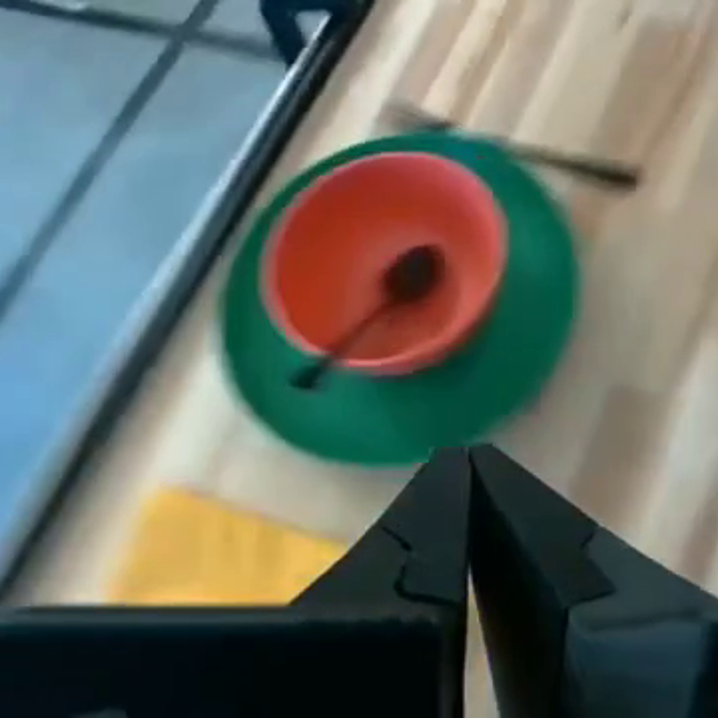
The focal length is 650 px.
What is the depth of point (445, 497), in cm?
8.3
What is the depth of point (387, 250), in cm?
44.2
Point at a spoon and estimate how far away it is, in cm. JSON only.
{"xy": [409, 278], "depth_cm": 43.6}
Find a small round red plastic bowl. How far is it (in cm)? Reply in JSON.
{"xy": [401, 200], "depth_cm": 43.0}
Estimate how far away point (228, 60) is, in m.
2.000
